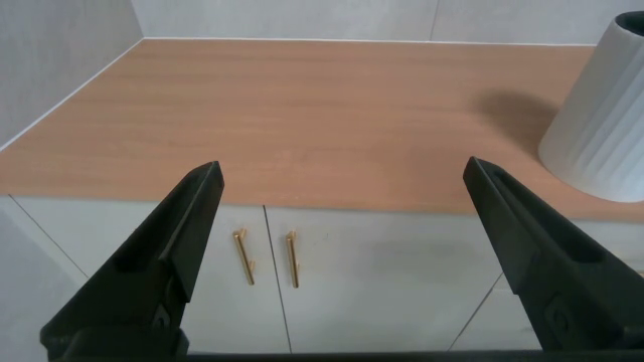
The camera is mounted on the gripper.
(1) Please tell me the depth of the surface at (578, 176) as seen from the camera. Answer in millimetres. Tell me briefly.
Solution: The camera sees the surface at (578, 176) at a depth of 456 mm.
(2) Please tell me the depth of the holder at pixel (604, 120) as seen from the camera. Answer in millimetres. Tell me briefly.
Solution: The camera sees the holder at pixel (604, 120) at a depth of 405 mm.
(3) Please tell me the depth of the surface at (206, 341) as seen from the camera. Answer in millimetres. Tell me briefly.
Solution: The camera sees the surface at (206, 341) at a depth of 983 mm.
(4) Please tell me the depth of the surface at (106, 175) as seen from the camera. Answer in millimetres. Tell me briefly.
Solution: The camera sees the surface at (106, 175) at a depth of 486 mm.
